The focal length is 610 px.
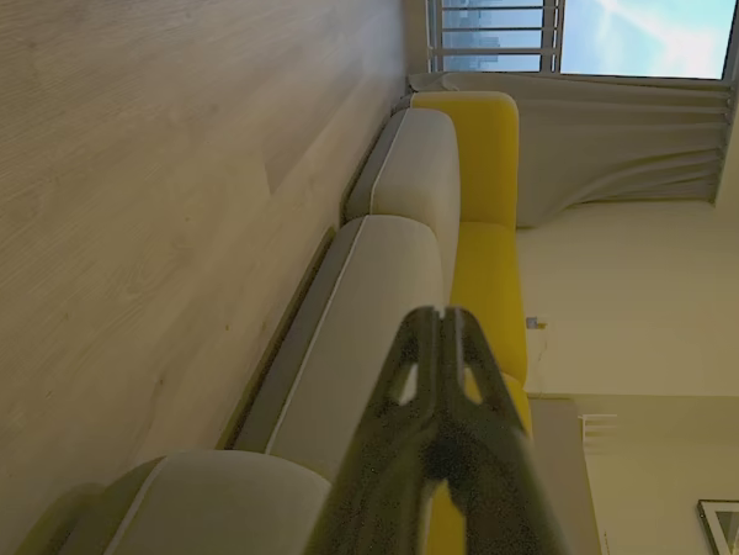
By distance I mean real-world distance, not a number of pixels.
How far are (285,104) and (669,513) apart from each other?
2.08 m

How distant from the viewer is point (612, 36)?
3623mm

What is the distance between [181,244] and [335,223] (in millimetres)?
1020

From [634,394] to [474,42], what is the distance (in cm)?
244.9

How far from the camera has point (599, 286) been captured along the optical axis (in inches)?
121.92

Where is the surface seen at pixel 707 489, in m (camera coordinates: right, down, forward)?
(1.381, 0.876, 2.329)

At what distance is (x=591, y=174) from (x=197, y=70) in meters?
3.06

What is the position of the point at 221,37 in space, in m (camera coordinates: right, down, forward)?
(-0.281, -0.458, 1.172)

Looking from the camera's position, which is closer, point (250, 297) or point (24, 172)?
point (24, 172)

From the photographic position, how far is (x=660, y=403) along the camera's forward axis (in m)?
2.41

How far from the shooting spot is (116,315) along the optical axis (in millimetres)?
882

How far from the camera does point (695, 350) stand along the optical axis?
2.60m

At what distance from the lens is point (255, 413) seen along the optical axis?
1.22 metres

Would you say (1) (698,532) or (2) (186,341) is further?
(1) (698,532)

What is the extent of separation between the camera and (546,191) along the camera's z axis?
3648mm

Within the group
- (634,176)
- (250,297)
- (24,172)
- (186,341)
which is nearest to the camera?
(24,172)

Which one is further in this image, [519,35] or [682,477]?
[519,35]

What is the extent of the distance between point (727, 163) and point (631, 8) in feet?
3.94

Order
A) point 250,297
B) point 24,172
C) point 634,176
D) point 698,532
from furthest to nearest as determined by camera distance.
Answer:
point 634,176
point 698,532
point 250,297
point 24,172

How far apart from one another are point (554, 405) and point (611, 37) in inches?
99.73

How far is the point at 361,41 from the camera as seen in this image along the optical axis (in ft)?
7.84

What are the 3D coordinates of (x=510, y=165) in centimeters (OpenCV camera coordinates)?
(71.6, -57.3, 300.0)

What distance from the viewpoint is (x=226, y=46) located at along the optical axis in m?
1.20
